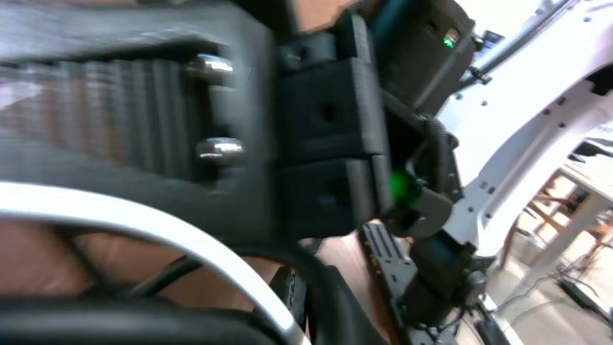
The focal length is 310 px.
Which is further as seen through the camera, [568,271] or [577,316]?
[568,271]

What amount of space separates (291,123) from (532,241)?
294.9cm

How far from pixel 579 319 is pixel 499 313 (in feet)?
1.903

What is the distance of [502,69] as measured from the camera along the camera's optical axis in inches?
8.62

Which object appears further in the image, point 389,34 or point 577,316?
point 577,316

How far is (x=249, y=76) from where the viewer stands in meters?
0.079

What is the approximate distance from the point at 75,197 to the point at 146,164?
1.5cm

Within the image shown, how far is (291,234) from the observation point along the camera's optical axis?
3.17 inches

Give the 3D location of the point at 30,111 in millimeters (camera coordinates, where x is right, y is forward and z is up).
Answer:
(-47, 52, 10)

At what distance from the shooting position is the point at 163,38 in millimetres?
65

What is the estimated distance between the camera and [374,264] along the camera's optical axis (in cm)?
51.9

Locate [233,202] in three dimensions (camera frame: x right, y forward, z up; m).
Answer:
(-0.018, 0.072, -0.007)

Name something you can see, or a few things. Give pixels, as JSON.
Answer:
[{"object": "white cable", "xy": [182, 238]}]

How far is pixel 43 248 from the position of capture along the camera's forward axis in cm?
39.2

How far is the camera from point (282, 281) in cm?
8.2

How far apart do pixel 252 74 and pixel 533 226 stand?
3053 millimetres

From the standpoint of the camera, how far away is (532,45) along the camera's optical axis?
8.64 inches
